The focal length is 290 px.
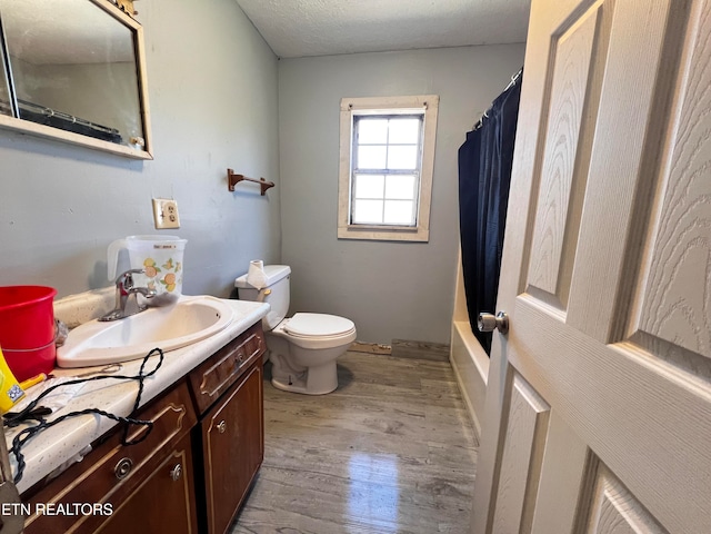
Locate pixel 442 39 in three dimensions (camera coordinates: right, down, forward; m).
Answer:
(0.58, -1.51, 1.92)

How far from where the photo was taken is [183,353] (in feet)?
2.29

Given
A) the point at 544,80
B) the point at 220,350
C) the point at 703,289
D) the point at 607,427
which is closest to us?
the point at 703,289

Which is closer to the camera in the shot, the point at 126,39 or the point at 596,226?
the point at 596,226

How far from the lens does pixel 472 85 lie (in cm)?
202

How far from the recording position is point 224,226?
1.63m

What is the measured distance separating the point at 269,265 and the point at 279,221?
15.0 inches

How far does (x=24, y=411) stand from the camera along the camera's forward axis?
1.52ft

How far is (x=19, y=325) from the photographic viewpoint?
56cm

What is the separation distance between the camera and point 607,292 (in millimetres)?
448

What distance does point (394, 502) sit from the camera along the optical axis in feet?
3.88

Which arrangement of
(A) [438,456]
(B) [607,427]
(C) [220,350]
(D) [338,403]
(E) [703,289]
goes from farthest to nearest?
(D) [338,403] → (A) [438,456] → (C) [220,350] → (B) [607,427] → (E) [703,289]

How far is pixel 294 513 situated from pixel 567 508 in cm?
102

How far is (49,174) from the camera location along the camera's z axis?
0.79 m

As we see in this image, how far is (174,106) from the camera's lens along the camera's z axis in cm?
122

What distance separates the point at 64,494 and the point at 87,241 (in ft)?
2.36

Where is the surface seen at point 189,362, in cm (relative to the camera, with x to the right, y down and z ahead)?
(-39, 23, 68)

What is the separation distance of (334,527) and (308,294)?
1574 millimetres

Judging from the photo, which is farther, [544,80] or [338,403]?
[338,403]

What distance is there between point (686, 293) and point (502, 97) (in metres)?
1.31

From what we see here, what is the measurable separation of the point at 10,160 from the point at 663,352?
1335 mm

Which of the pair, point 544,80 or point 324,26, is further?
point 324,26

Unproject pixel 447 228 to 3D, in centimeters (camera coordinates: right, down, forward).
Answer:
(70, -29, 221)
